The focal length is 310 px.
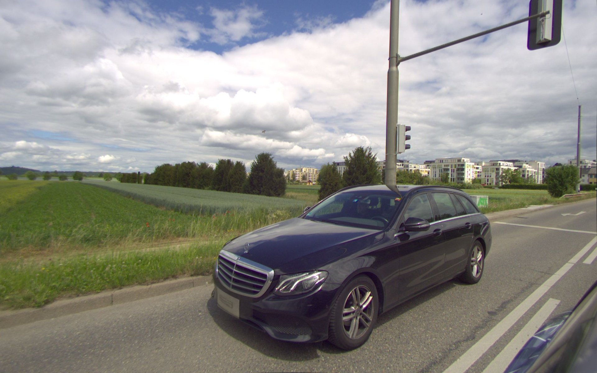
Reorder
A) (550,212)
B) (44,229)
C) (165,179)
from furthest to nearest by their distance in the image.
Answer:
(165,179)
(550,212)
(44,229)

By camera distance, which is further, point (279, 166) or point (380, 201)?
point (279, 166)

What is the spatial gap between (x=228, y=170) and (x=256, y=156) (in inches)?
415

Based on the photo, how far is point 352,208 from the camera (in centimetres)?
519

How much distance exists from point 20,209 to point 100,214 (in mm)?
8886

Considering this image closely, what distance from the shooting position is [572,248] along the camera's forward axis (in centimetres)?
717

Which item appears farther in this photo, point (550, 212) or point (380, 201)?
point (550, 212)

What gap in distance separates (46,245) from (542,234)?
49.4 ft

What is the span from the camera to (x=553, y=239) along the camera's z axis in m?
8.52

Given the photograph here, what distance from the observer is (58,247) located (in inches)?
375

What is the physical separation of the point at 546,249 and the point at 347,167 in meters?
20.4

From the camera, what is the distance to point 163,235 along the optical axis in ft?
39.0

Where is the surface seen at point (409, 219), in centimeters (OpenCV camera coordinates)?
(161, 49, 435)

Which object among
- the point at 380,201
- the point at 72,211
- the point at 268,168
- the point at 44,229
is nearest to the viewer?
the point at 380,201

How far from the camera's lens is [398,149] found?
32.8 feet

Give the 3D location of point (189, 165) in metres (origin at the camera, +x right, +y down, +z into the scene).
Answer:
(-20.88, -3.36, 61.66)

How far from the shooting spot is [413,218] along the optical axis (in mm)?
4312

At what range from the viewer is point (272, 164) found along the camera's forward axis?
125 feet

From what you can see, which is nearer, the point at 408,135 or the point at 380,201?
the point at 380,201

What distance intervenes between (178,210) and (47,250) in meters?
14.4

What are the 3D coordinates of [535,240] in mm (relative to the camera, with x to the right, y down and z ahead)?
(6531, 1489, 8371)

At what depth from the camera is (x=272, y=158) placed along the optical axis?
3838 cm

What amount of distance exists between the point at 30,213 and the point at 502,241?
80.1 ft
